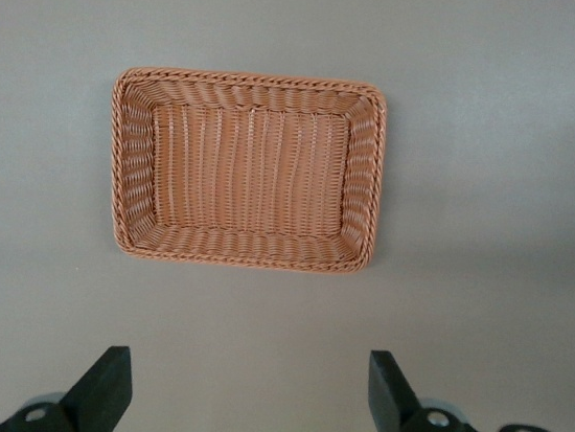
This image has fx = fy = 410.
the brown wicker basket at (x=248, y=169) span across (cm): 24.3
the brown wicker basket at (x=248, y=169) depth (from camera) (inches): 22.7
